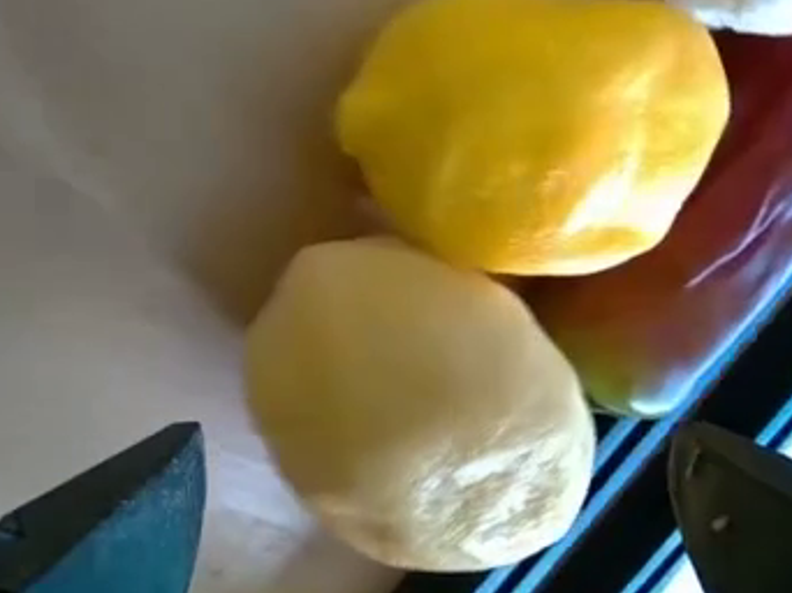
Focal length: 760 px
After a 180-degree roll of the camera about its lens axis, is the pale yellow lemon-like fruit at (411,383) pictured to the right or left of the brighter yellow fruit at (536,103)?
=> right
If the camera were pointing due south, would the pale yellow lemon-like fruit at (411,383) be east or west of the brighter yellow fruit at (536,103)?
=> east
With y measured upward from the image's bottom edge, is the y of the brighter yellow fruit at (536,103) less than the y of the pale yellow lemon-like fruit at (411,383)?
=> no
